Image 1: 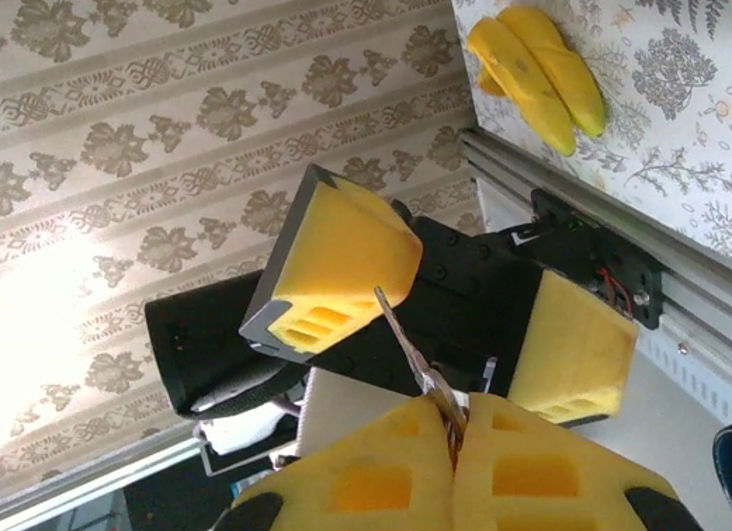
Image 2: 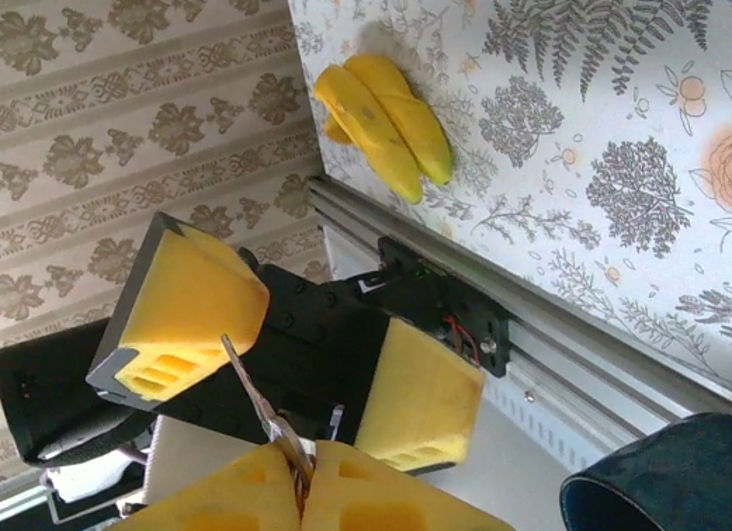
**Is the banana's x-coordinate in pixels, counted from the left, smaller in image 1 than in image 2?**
No

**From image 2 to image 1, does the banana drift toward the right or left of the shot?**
Right

